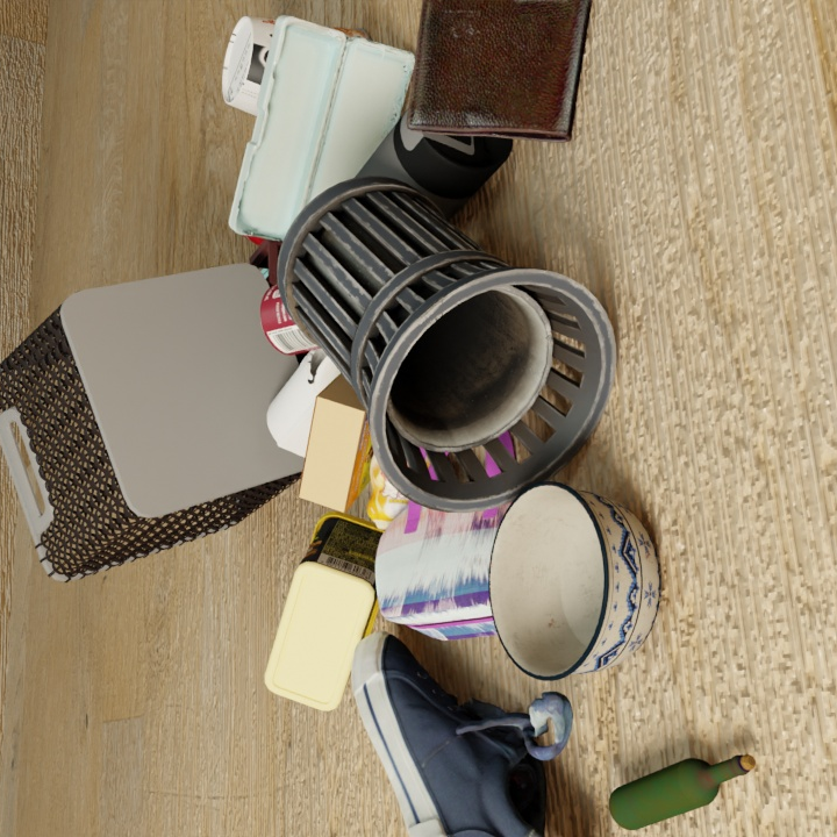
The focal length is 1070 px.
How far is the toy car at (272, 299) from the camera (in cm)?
111.9
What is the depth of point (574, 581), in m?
0.61
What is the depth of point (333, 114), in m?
0.96
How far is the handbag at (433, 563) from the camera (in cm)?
76.1
